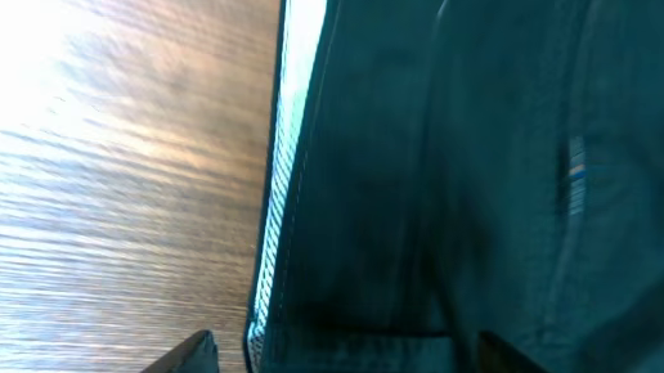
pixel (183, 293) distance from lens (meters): 0.13
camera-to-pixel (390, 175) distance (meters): 0.15
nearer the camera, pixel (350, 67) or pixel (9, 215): pixel (9, 215)
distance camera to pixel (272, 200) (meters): 0.13
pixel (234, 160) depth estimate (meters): 0.13
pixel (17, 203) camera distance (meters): 0.11
